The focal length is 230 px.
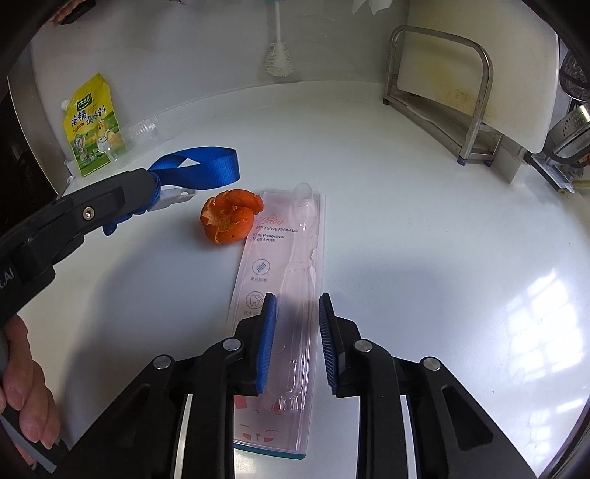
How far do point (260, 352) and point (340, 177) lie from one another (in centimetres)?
16.9

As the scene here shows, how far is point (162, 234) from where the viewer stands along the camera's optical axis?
168 millimetres

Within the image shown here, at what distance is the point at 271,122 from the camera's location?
11.02 inches

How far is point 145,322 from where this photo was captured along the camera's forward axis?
124 millimetres

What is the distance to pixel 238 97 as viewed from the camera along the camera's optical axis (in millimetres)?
299

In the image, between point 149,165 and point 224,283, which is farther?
point 149,165

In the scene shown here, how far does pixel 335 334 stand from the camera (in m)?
0.085

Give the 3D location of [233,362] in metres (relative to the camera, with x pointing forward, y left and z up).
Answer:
(0.070, 0.022, -0.039)

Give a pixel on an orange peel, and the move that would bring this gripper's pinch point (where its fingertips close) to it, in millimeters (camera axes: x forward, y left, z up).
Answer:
[230, 216], offset (26, 48, 62)

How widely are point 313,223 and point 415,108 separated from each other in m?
0.294

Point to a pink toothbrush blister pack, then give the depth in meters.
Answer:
(284, 280), 0.138 meters

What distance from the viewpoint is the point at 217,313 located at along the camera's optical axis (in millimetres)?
128

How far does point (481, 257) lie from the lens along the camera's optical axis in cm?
14.1

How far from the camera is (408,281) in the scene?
13.4 centimetres

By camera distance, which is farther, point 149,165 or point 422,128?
point 422,128

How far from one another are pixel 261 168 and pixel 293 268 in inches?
4.65

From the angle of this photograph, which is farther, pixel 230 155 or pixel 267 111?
pixel 267 111

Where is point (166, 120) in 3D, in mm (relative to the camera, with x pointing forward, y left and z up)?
(289, 220, 221)

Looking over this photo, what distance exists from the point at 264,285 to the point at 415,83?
36.9 cm
